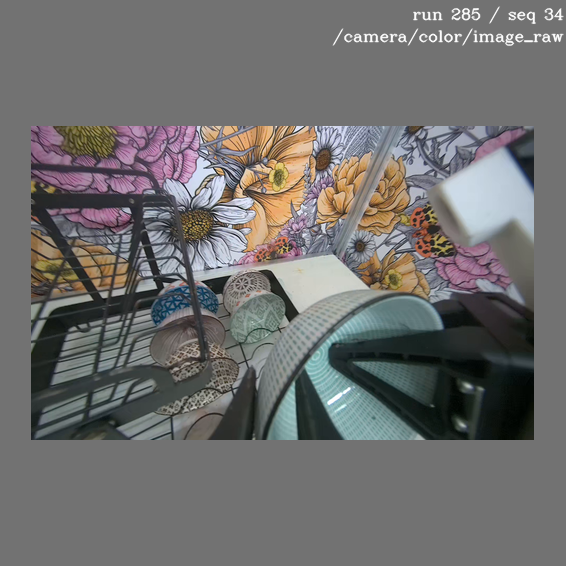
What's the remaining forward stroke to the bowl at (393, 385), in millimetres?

14 mm from the fingertips.

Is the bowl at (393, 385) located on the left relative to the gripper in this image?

No.

